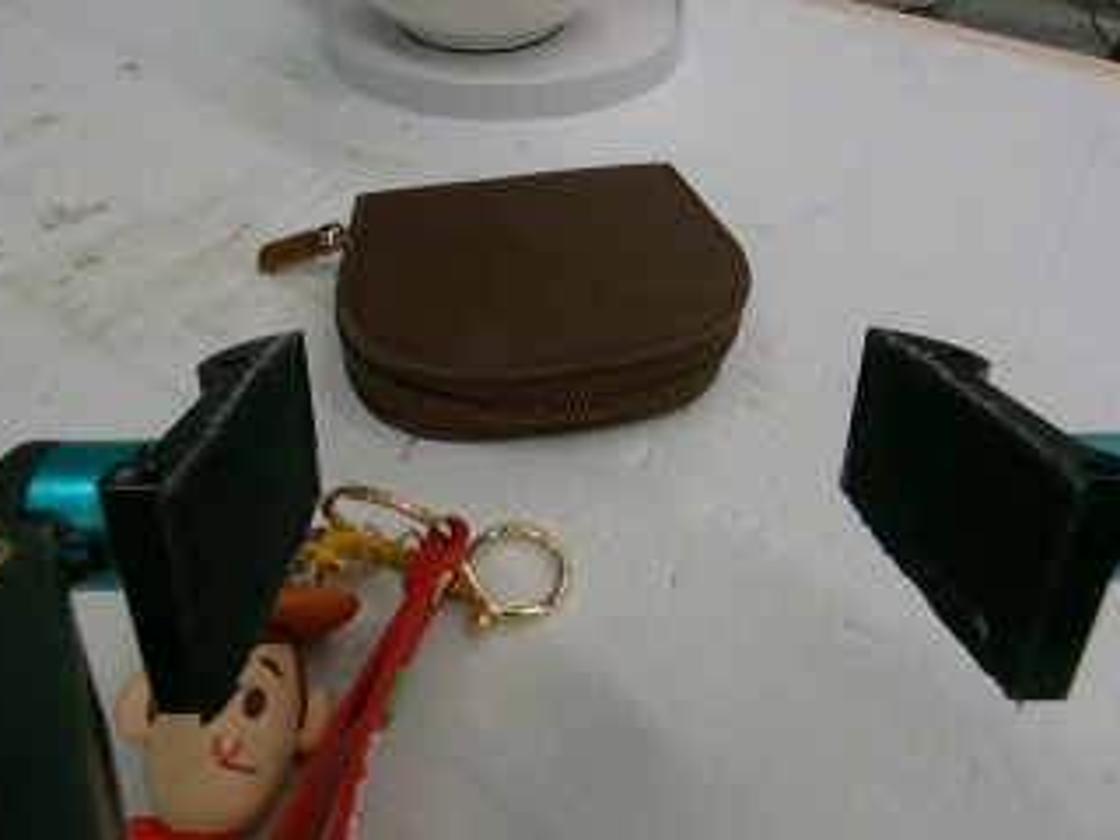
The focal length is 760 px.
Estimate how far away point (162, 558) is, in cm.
7.2
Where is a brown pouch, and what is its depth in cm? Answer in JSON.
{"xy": [544, 288], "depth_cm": 19.1}
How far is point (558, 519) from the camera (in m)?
0.18
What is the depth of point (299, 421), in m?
0.10
